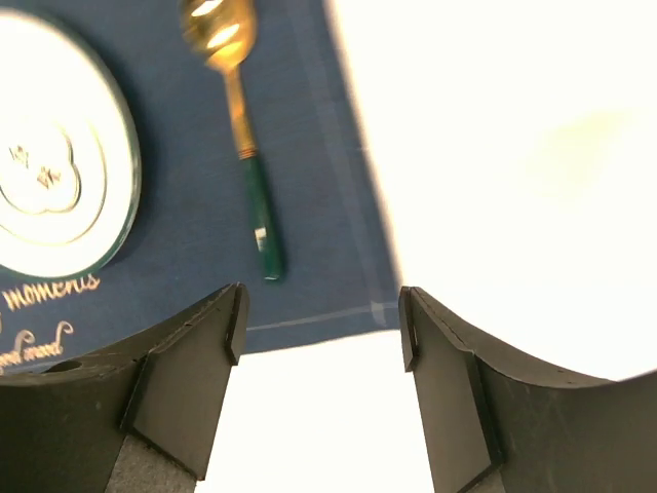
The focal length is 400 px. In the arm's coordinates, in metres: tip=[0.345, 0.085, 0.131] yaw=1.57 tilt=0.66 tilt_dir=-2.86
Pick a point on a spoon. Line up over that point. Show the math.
Spoon: pixel (244, 134)
Where the gripper would land: (366, 232)
Gap right in the image ≈ -0.077 m
Gap up in the image ≈ 0.061 m
Image right, in the arm's axes = (cos(yaw), sin(yaw)) = (cos(1.57), sin(1.57)) = (0.001, 1.000)
Image up, in the arm's axes = (-sin(yaw), cos(yaw)) = (-1.000, 0.001)
Move = gap right * image right + gap up * image up = -0.077 * (0.001, 1.000) + 0.061 * (-1.000, 0.001) = (-0.061, -0.077) m
New position = tip + move = (0.345, 0.085) + (-0.061, -0.077) = (0.284, 0.008) m
Length of the move = sqrt((-0.061)^2 + (-0.077)^2) = 0.098 m
Lined up before moving (within 0.02 m)? 0.098 >= 0.02, so no
